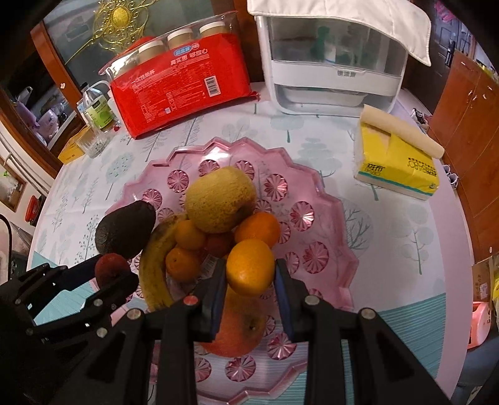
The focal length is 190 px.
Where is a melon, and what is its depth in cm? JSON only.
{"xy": [220, 202], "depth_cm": 16.0}
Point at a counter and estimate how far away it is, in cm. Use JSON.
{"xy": [390, 249], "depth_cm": 19.0}
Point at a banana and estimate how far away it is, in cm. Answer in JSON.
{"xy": [153, 265], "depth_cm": 18.1}
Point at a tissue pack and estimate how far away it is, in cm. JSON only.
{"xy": [396, 168], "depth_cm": 18.7}
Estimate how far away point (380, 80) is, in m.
0.198
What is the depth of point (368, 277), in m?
0.183
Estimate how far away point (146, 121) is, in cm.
32.3
